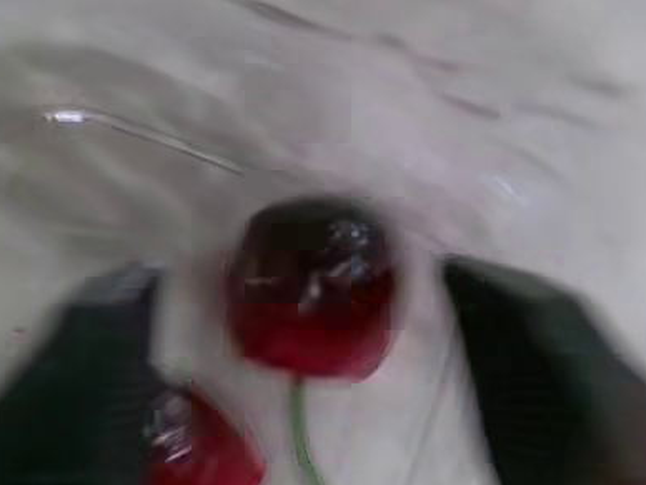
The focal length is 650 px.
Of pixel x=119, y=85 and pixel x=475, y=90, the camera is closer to pixel x=119, y=85.
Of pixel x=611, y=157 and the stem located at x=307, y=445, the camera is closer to the stem located at x=307, y=445.
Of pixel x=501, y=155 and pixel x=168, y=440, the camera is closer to pixel x=168, y=440.
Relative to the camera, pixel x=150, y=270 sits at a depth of 104 mm.
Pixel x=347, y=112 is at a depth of 119 mm.
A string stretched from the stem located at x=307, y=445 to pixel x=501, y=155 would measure 68 mm.
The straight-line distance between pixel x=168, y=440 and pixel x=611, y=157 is 109 mm.
